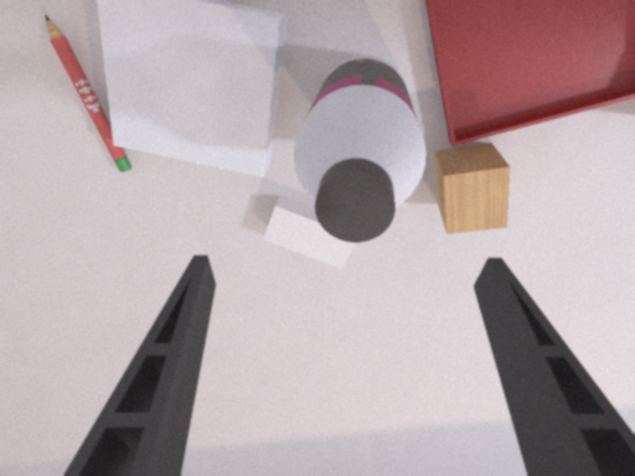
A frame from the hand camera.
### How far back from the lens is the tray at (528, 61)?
24.8 centimetres.

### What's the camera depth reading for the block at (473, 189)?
25.4 centimetres.

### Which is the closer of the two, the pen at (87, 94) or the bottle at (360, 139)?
The bottle.

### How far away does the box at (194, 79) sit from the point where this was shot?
25.6 centimetres.

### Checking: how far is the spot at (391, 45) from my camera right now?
25.5 centimetres.

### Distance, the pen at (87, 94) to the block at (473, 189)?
28.1 centimetres.

